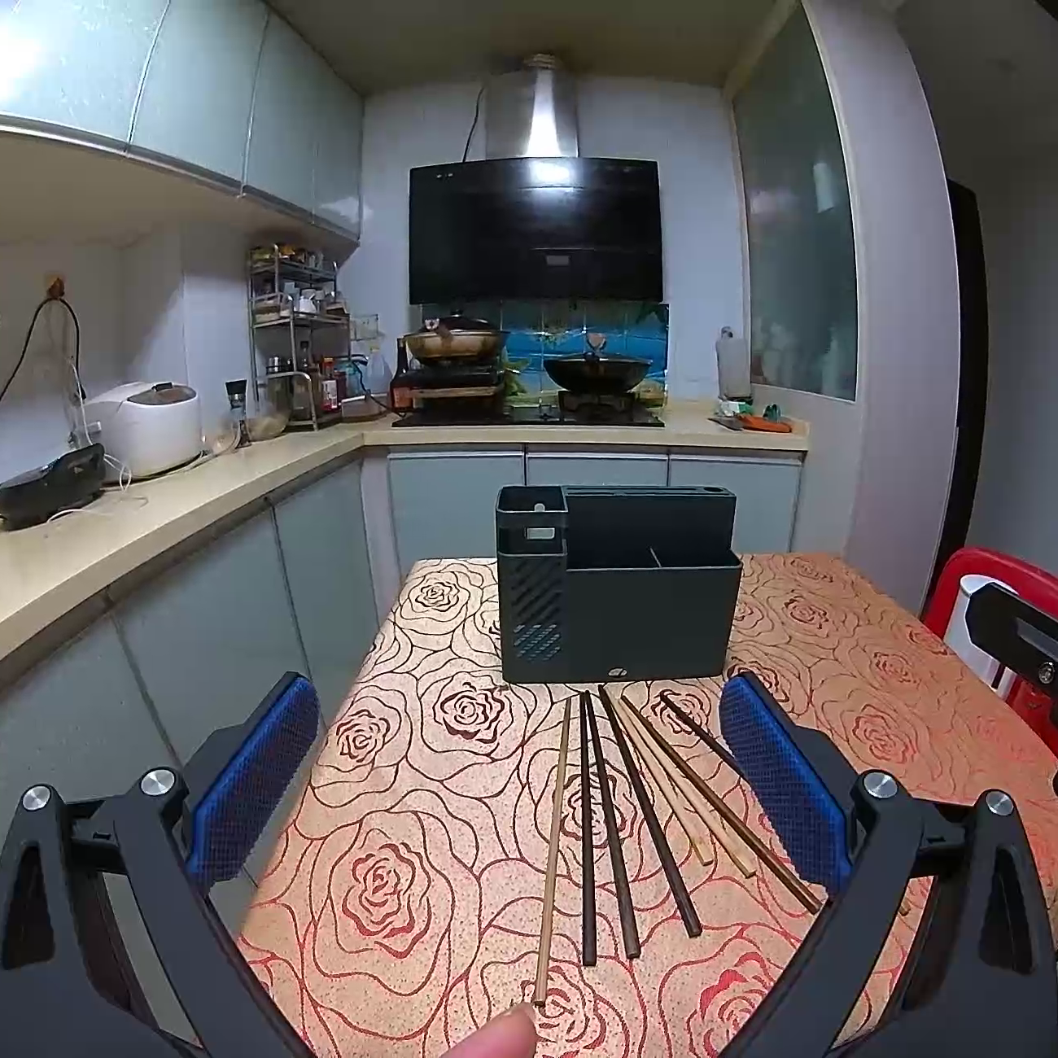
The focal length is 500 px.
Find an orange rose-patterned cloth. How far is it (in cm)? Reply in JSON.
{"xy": [391, 927], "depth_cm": 21.5}
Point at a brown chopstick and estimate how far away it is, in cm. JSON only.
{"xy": [680, 894], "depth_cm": 22.5}
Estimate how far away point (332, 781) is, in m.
0.32
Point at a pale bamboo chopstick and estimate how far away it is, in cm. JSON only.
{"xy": [558, 791], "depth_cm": 31.3}
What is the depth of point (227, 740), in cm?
7.9
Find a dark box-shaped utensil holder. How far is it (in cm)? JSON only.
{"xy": [613, 582], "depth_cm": 40.1}
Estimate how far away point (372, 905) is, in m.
0.23
